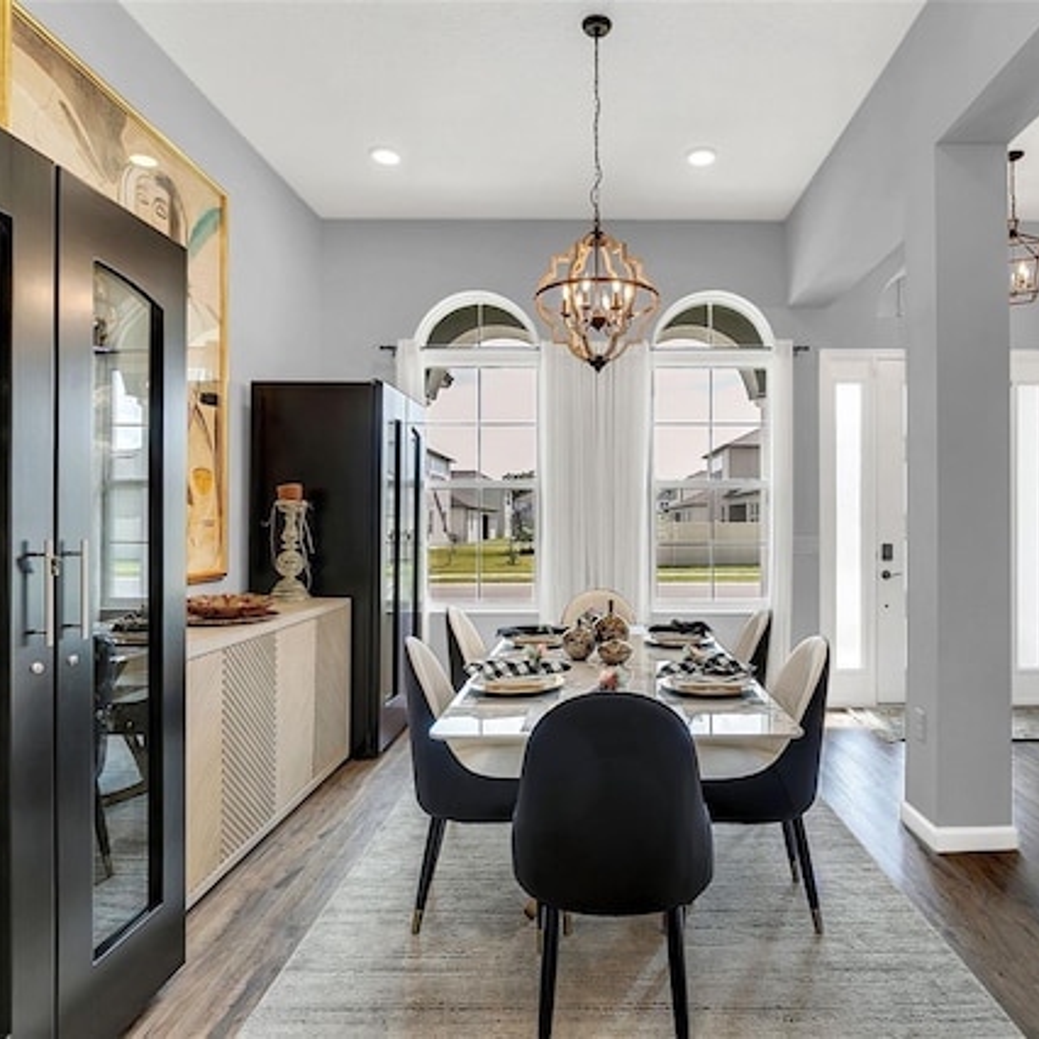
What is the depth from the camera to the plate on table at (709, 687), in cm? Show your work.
Edges: (657, 685), (749, 689)
Physical span parallel to the image plane ≈ 27.6 cm
Span in the image = √((749 - 657)² + (689 - 685)²) = 92 px
Focal length ≈ 810 px
Depth = focal length × physical span / span in the image = 810 × 27.6 / 92 = 243.0 cm
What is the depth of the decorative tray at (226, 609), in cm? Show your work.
Edges: (186, 611), (276, 609)
Physical span parallel to the image plane ≈ 36.1 cm
Span in the image = √((276 - 186)² + (611 - 609)²) = 90 px
Depth = focal length × physical span / span in the image = 810 × 36.1 / 90 = 324.9 cm
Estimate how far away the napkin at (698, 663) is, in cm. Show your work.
Edges: (658, 670), (748, 670)
Physical span parallel to the image plane ≈ 29.5 cm
Span in the image = 748 - 658 = 90 px
Depth = focal length × physical span / span in the image = 810 × 29.5 / 90 = 265.5 cm
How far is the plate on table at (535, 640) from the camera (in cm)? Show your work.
Edges: (507, 639), (564, 637)
Physical span parallel to the image plane ≈ 24.0 cm
Span in the image = √((564 - 507)² + (639 - 637)²) = 57 px
Depth = focal length × physical span / span in the image = 810 × 24.0 / 57 = 341.1 cm
